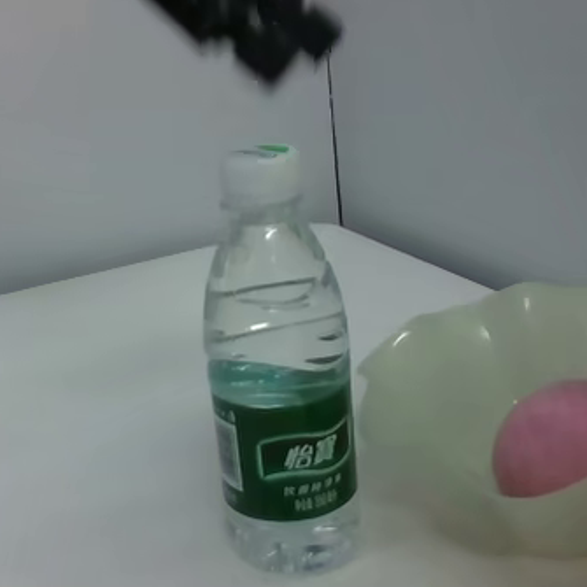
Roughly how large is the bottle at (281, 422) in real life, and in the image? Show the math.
True span ≈ 18.2 cm
Edges: (264, 146), (291, 572)
Span in pixels = √((291 - 264)² + (572 - 146)²) = 427 px
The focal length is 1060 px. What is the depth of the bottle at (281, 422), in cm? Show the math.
Depth = focal length × true span / span in pixels = 1060 × 18.2 / 427 = 45.2 cm
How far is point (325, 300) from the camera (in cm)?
42.4
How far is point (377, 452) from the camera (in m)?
0.55
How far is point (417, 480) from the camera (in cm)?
52.0
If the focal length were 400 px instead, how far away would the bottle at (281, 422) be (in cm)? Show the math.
Depth = focal length × true span / span in pixels = 400 × 18.2 / 427 = 17.0 cm
